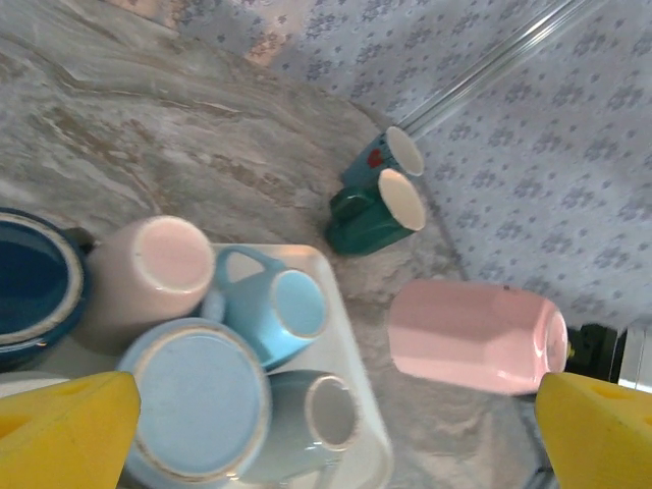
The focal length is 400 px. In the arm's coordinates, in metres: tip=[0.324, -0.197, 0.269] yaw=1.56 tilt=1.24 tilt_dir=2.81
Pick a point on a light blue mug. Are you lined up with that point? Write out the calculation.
Light blue mug: pixel (277, 305)
Where the gripper would land if lowered vertically: below the picture
Gap right in the picture ≈ 0.075 m
Gap up in the picture ≈ 0.114 m
Picture right, in the arm's axes = (cos(yaw), sin(yaw)) = (cos(1.56), sin(1.56)) = (0.011, 1.000)
Picture up, in the arm's axes = (-sin(yaw), cos(yaw)) = (-1.000, 0.011)
Move = gap right × picture right + gap up × picture up = 0.075 × (0.011, 1.000) + 0.114 × (-1.000, 0.011) = (-0.113, 0.076) m
Target = tip + move = (0.324, -0.197) + (-0.113, 0.076) = (0.211, -0.121) m
Length of the move = √((-0.113)² + 0.076²) = 0.136 m
Lined up (within 0.02 m)? 0.136 ≥ 0.02, so no
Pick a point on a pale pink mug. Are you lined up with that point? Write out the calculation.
Pale pink mug: pixel (476, 335)
Where the gripper would land if lowered vertically: below the picture
Gap right in the picture ≈ 0.177 m
Gap up in the picture ≈ 0.090 m
Picture right, in the arm's axes = (cos(yaw), sin(yaw)) = (cos(1.56), sin(1.56)) = (0.011, 1.000)
Picture up, in the arm's axes = (-sin(yaw), cos(yaw)) = (-1.000, 0.011)
Move = gap right × picture right + gap up × picture up = 0.177 × (0.011, 1.000) + 0.090 × (-1.000, 0.011) = (-0.088, 0.178) m
Target = tip + move = (0.324, -0.197) + (-0.088, 0.178) = (0.236, -0.019) m
Length of the move = √((-0.088)² + 0.178²) = 0.199 m
Lined up (within 0.02 m)? 0.199 ≥ 0.02, so no
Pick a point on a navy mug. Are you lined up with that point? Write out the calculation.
Navy mug: pixel (44, 274)
Where the gripper would land if lowered vertically: below the picture
Gap right in the picture ≈ -0.063 m
Gap up in the picture ≈ 0.087 m
Picture right, in the arm's axes = (cos(yaw), sin(yaw)) = (cos(1.56), sin(1.56)) = (0.011, 1.000)
Picture up, in the arm's axes = (-sin(yaw), cos(yaw)) = (-1.000, 0.011)
Move = gap right × picture right + gap up × picture up = -0.063 × (0.011, 1.000) + 0.087 × (-1.000, 0.011) = (-0.088, -0.062) m
Target = tip + move = (0.324, -0.197) + (-0.088, -0.062) = (0.236, -0.259) m
Length of the move = √((-0.088)² + (-0.062)²) = 0.108 m
Lined up (within 0.02 m)? 0.108 ≥ 0.02, so no
